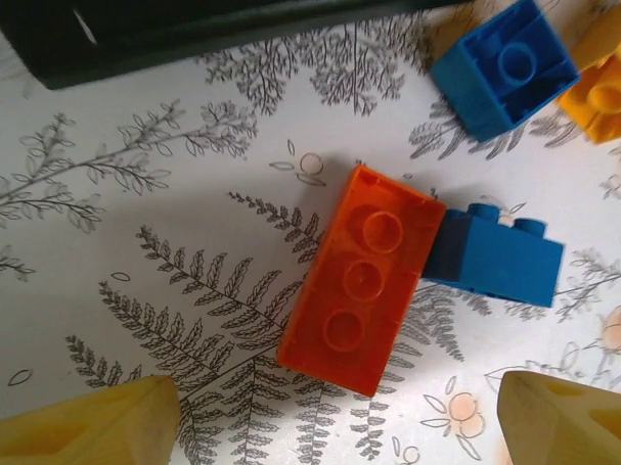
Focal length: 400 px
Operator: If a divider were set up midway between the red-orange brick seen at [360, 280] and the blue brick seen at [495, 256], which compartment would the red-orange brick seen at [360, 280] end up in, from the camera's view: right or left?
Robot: left
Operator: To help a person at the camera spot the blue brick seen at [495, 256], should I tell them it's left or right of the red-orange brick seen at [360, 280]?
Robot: right
